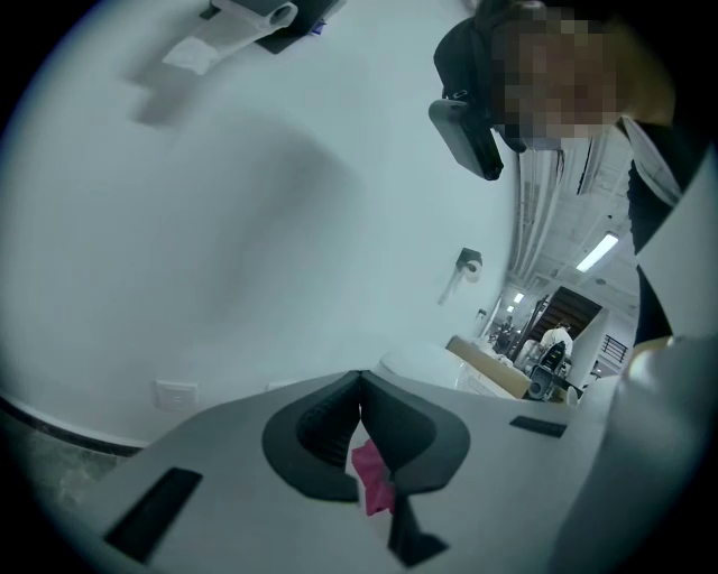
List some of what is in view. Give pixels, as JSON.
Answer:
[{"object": "pink scrap", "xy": [373, 477]}]

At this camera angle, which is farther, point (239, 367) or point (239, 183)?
point (239, 367)

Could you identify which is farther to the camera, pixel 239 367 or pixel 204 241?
pixel 239 367

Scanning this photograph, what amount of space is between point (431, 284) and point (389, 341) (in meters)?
0.296

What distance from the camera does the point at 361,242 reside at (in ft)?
1.234

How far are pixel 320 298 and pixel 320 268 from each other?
0.230ft

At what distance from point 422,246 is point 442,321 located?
67.5cm

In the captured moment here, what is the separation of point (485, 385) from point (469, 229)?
990 mm

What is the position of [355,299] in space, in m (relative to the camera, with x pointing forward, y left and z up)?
(0.435, 0.004, -0.033)

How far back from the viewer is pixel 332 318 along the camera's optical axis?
413 millimetres

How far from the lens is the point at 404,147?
333 millimetres

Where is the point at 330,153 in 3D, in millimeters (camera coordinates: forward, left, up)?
(251, 46, 237)

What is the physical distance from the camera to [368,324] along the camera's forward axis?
513 mm

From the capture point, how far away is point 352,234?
0.353 m

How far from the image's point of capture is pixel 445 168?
460 millimetres

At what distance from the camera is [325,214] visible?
0.979ft

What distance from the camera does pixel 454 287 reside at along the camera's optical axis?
0.859m

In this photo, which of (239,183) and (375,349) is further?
(375,349)
